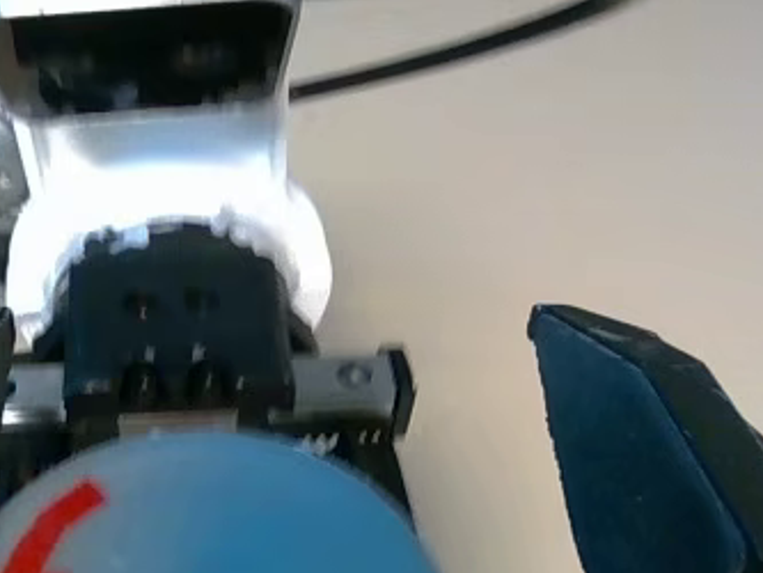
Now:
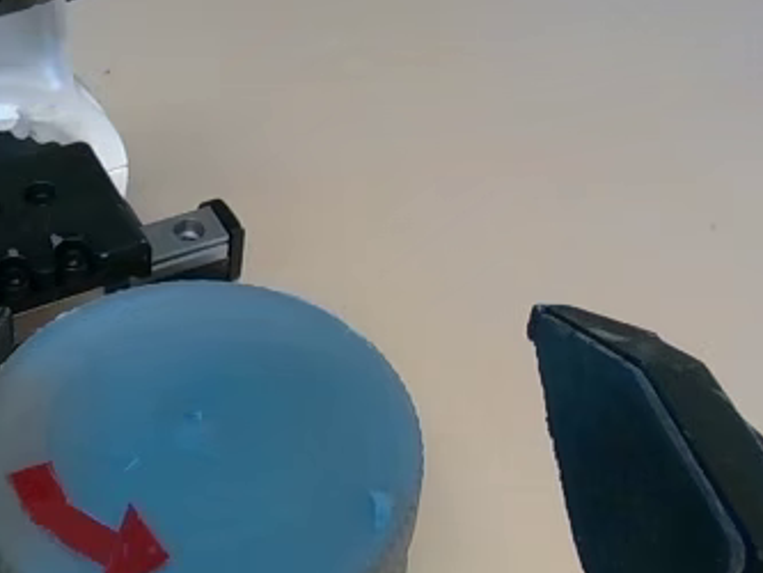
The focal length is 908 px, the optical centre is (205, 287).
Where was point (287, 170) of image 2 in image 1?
[472, 247]
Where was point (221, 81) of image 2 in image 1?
[415, 149]
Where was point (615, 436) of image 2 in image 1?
on the gripper
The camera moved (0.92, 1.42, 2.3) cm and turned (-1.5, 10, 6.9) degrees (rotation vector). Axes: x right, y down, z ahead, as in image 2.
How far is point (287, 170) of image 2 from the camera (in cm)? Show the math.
Match in image 1: (472, 247)
Lens distortion: small
Corrected for the turn = (472, 247) rotated by (1.5, -10, -6.9) degrees = (299, 203)
Disparity in y = 203 - 170 = 33 px
Pixels from centre = 203 - 287 = -84 px
Depth = (focal length · move down - pixels from centre · move ahead) / disparity = (908 · 1.42 - (-84) · 2.3) / 33 = (1289.36 - (-193.2)) / 33 = 1482.56 / 33 = 44.9 cm
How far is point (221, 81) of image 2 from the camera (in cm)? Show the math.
Match in image 1: (415, 149)
Lens distortion: small
Corrected for the turn = (415, 149) rotated by (1.5, -10, -6.9) degrees = (235, 114)
Disparity in y = 114 - 81 = 33 px
Pixels from centre = 114 - 287 = -173 px
Depth = (focal length · move down - pixels from centre · move ahead) / disparity = (908 · 1.42 - (-173) · 2.3) / 33 = (1289.36 - (-397.9)) / 33 = 1687.26 / 33 = 51.1 cm
